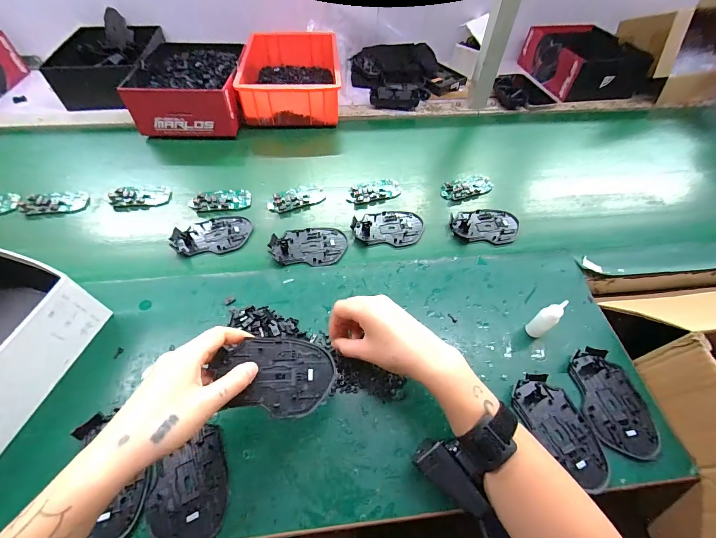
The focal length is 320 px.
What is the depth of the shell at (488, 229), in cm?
53.6
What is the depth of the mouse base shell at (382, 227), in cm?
52.8
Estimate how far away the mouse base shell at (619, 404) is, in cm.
37.5
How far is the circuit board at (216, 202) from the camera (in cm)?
55.1
